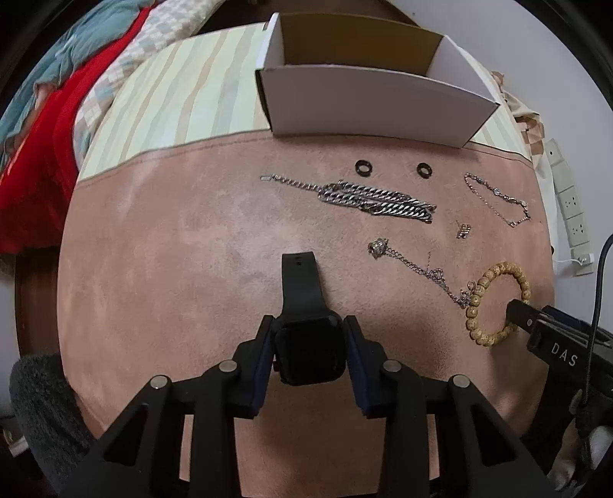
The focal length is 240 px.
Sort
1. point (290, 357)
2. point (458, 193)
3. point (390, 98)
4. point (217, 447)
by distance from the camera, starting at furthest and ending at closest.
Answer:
point (458, 193)
point (390, 98)
point (290, 357)
point (217, 447)

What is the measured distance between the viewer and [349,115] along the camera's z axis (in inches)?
6.00

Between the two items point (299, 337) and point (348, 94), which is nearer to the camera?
point (299, 337)

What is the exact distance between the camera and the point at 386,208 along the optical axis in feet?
0.531

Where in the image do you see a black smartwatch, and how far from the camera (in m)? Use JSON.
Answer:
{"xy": [307, 307], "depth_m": 0.109}

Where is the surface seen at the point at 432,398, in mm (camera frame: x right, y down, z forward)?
(43, 48, 63)

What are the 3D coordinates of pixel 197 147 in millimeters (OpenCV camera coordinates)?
(-98, -101, 176)

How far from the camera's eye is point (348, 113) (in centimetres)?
15.1

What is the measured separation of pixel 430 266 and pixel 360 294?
58 millimetres

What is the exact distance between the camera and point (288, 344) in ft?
0.336

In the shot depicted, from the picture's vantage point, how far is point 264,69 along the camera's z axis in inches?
4.27

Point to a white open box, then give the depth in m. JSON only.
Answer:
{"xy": [368, 104], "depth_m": 0.139}

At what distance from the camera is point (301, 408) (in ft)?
0.460

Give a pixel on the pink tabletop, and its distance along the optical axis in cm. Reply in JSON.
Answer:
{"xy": [172, 268], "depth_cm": 15.7}

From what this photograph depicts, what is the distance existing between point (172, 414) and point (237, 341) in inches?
3.59

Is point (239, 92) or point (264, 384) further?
point (239, 92)

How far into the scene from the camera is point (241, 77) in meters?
0.193

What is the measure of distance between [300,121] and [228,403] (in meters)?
0.184

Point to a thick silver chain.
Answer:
(376, 199)

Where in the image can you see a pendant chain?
[418, 268]

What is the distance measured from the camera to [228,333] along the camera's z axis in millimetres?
149

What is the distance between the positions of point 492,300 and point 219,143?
0.269m
